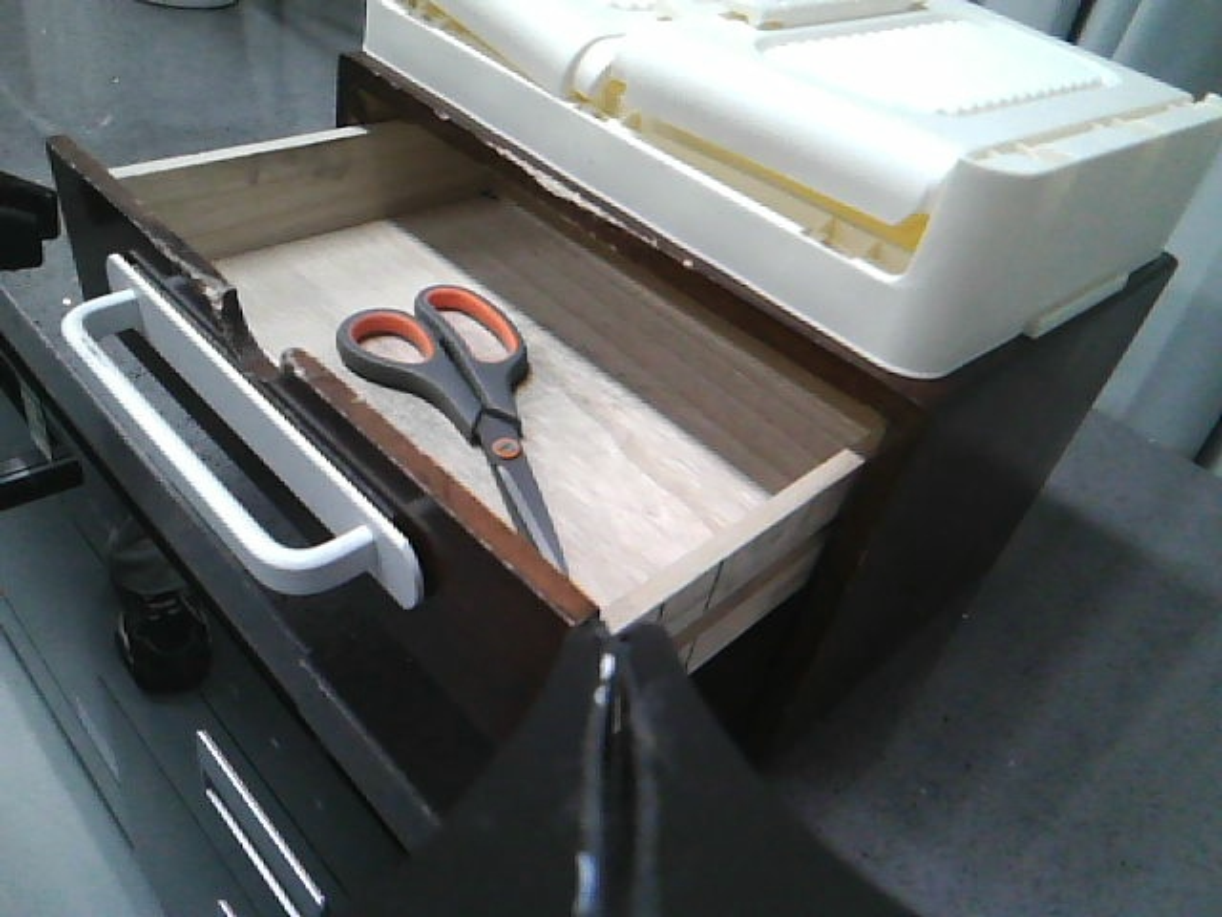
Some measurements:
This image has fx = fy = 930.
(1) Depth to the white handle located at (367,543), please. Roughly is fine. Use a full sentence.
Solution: The range from the camera to the white handle located at (367,543) is 27 cm.
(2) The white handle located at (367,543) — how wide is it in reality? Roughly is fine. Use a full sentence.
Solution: Measured across, the white handle located at (367,543) comes to 4 cm.
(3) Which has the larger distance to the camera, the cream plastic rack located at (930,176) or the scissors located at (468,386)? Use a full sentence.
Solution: As for the cream plastic rack located at (930,176) and the scissors located at (468,386), the farther away is the scissors.
